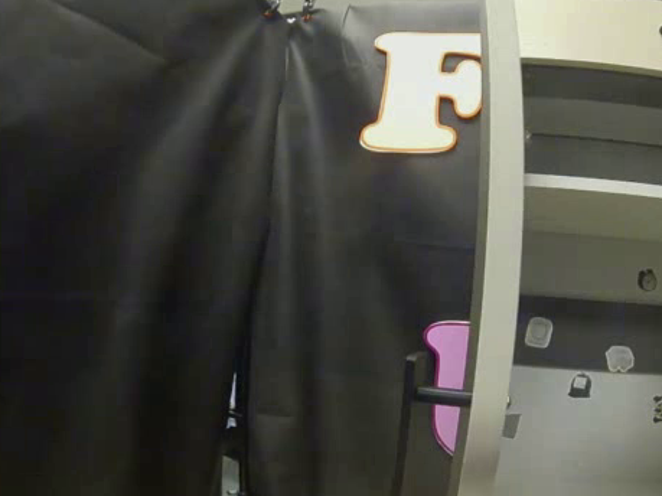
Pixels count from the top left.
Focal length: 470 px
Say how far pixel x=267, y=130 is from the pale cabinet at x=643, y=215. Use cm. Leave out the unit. 68.5
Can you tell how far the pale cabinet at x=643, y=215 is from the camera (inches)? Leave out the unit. 18.4
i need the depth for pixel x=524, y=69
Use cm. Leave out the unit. 46.5
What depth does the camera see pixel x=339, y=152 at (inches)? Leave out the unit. 34.9
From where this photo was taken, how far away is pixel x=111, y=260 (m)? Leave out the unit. 0.523
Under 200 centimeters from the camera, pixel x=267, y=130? yep
